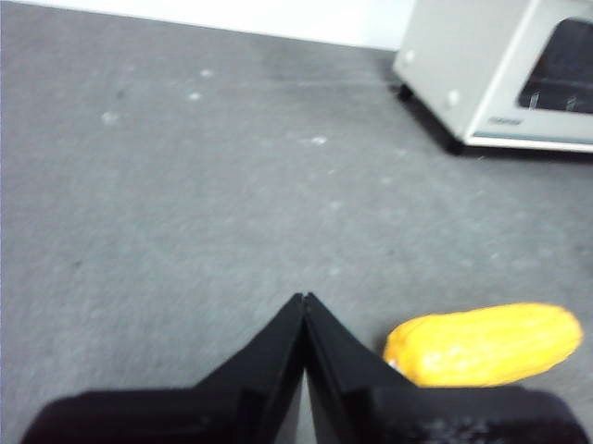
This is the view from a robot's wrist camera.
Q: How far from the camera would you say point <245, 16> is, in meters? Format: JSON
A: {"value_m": 0.691}
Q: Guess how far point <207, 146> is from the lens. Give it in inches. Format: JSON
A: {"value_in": 15.7}
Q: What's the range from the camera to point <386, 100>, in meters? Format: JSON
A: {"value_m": 0.579}
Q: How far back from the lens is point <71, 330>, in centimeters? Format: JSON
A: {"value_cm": 22.8}
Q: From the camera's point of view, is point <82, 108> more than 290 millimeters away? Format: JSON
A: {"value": true}
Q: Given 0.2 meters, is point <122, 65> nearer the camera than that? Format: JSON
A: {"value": false}
